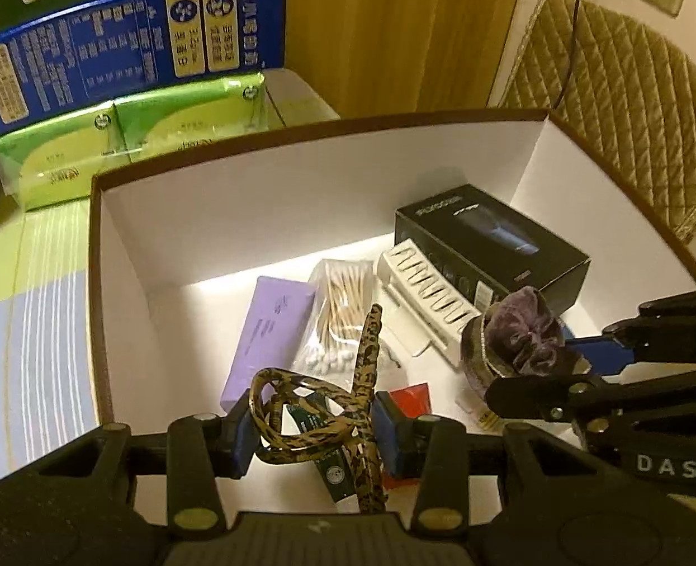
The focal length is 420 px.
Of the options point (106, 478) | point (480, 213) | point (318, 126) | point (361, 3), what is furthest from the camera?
point (361, 3)

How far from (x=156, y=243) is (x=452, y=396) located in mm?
216

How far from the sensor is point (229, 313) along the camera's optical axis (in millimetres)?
281

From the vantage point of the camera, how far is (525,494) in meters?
0.06

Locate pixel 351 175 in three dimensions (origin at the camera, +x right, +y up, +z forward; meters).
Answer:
(0.003, 0.072, 0.273)

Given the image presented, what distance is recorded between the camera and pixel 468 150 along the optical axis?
29.6 centimetres

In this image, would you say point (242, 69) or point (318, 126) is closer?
point (318, 126)

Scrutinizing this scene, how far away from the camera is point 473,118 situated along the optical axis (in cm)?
27.4

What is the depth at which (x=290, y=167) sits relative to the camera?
0.25 m

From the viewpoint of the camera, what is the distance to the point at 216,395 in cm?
24.4

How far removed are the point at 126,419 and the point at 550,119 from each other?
13.87 inches

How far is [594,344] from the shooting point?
17.0 cm

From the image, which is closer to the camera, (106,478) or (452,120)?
(106,478)

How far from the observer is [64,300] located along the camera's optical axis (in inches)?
10.74

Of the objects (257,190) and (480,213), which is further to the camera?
(480,213)

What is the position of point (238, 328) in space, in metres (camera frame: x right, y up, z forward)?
(-0.074, -0.031, 0.275)

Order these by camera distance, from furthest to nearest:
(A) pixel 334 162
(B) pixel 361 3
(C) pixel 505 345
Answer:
1. (B) pixel 361 3
2. (A) pixel 334 162
3. (C) pixel 505 345

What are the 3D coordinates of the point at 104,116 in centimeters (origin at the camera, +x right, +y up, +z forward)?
(-19.9, 14.2, 28.4)

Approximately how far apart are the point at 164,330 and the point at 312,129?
16.5 cm

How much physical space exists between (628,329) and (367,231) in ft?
0.67

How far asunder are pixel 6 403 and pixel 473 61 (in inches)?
33.51

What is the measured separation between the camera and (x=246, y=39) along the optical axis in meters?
0.29

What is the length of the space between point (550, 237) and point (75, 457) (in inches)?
11.20
